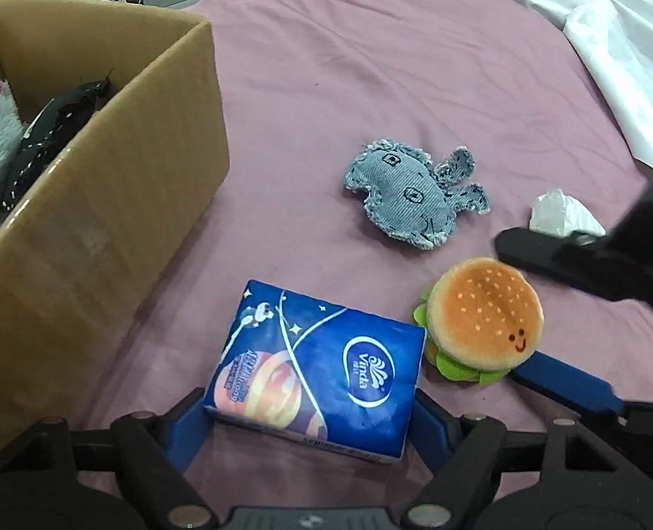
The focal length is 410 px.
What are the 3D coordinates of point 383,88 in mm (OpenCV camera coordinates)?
(35, -107, 232)

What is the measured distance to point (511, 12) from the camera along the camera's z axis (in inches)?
14.54

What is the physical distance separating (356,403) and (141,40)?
0.146 meters

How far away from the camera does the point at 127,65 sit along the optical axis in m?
0.131

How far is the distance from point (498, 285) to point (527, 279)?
5.3 cm

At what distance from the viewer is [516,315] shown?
0.477ft

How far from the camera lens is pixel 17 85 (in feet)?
0.522

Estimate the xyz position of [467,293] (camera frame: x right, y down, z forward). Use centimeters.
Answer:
(5.3, 1.0, 15.0)

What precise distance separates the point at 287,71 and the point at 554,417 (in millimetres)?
241

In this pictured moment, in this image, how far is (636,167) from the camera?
0.280 meters

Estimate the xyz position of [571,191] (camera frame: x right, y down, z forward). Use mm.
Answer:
(164, -52, 237)

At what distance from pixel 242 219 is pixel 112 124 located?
9.8cm

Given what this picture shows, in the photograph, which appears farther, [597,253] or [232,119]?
[232,119]

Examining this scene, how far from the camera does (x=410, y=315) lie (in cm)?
17.2

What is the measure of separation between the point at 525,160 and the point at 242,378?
22.0 centimetres

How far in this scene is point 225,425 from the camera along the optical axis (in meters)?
0.140

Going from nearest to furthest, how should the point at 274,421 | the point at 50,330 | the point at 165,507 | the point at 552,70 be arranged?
1. the point at 165,507
2. the point at 50,330
3. the point at 274,421
4. the point at 552,70

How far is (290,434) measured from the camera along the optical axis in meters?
0.120

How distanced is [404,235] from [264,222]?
0.063 metres

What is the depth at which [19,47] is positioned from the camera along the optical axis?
136mm

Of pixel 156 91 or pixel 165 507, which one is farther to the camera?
pixel 156 91

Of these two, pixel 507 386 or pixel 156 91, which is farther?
pixel 507 386

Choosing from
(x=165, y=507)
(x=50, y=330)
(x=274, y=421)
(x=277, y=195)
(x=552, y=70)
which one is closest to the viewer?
(x=165, y=507)
